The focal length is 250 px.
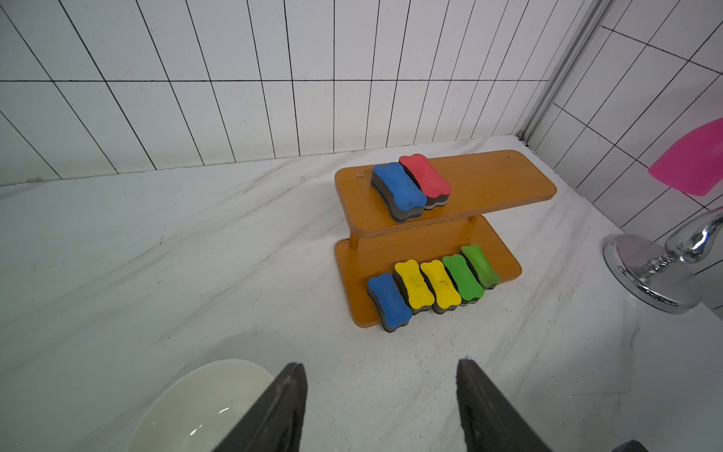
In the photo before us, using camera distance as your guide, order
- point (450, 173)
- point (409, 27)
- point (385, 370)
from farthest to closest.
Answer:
point (409, 27) → point (450, 173) → point (385, 370)

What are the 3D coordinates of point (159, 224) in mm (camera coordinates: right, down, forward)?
(-327, -3, 385)

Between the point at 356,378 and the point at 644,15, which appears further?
the point at 644,15

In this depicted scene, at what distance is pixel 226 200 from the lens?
433mm

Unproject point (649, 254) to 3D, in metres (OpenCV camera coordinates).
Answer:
(0.515, 0.048, 0.475)

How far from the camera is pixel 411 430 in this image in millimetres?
275

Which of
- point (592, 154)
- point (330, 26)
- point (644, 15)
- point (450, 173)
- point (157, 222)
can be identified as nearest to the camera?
point (450, 173)

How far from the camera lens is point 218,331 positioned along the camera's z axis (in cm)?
30.8

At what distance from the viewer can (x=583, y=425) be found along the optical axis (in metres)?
0.302

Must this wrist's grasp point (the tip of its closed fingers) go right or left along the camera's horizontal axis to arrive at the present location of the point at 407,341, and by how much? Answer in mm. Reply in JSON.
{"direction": "right", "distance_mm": 44}

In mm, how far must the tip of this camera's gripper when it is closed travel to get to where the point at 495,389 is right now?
41

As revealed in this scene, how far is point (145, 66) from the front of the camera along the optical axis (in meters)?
0.375

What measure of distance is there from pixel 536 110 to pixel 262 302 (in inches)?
33.51

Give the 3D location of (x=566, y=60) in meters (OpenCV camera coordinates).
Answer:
(0.489, -0.398, 0.646)

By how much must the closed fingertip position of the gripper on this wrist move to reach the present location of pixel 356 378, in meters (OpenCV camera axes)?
(-0.022, 0.116, 0.203)

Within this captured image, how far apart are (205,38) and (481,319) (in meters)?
0.562

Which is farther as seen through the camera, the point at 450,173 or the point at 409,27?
the point at 409,27

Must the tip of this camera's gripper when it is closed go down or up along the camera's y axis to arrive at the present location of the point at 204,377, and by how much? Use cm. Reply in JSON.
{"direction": "down", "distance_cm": 7.9}

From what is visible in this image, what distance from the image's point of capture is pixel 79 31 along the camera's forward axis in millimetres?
331

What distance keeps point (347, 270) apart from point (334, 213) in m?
0.117

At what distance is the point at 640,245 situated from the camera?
48.6cm

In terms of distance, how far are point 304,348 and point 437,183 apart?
24.2cm

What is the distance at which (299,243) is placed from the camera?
15.82 inches

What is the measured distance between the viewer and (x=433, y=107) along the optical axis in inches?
24.12

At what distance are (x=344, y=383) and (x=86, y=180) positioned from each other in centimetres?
51.0

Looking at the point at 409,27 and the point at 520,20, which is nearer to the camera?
the point at 409,27

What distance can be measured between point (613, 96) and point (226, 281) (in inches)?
33.95
